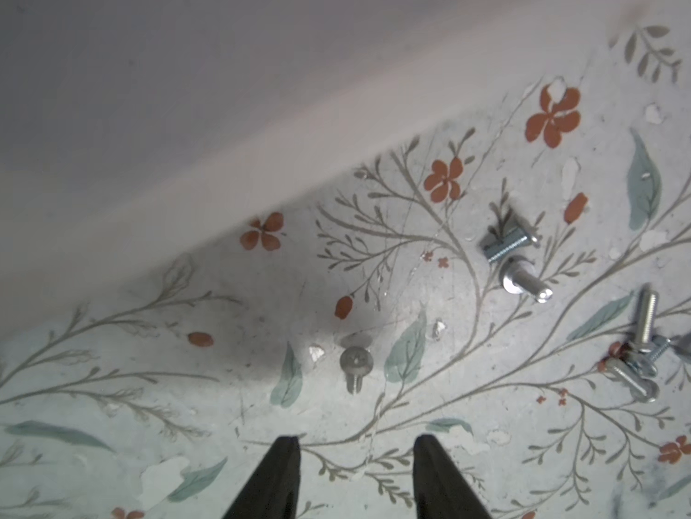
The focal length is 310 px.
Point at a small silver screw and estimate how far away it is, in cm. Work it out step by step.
Location: (517, 238)
Edge pixels: (484, 253), (531, 234)
Size in the image = √((531 − 484)² + (253 − 234)²) = 51 px
True size ≈ 1.8 cm
Depth = focal length × true size / size in the image = 310 × 1.8 / 51 = 10.9 cm
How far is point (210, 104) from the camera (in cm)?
8.3
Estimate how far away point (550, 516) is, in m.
0.158
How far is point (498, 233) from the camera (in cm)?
10.3
